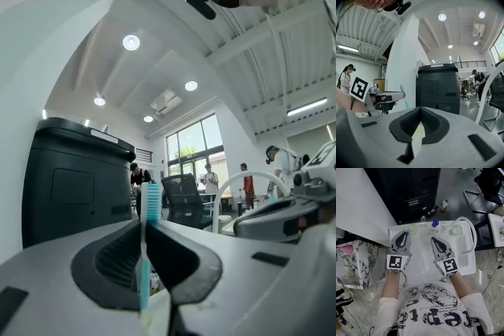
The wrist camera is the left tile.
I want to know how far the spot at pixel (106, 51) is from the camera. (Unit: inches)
approximately 117.0 inches
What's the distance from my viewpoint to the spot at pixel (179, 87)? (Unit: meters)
approximately 4.850 meters
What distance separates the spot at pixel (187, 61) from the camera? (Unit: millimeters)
approximately 1272 millimeters
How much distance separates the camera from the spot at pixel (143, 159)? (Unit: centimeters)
approximately 705.5 centimeters
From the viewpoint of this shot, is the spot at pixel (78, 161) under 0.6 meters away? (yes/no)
yes
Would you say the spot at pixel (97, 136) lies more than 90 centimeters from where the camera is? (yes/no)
no
